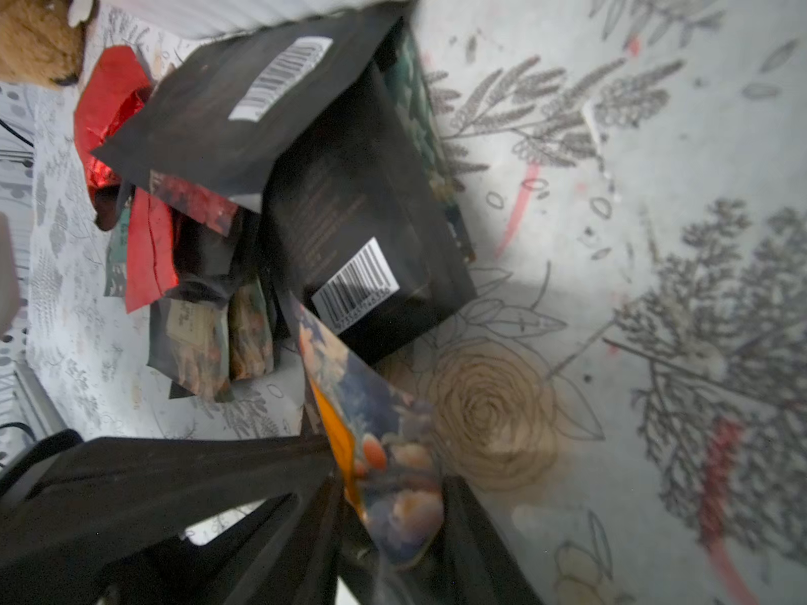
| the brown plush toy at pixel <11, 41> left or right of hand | left |
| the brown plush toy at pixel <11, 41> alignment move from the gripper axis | left: 12 inches, up: 6 inches |
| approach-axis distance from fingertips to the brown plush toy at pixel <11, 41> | 10 inches |
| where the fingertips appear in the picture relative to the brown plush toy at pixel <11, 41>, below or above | below |
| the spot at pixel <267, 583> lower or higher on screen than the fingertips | lower |
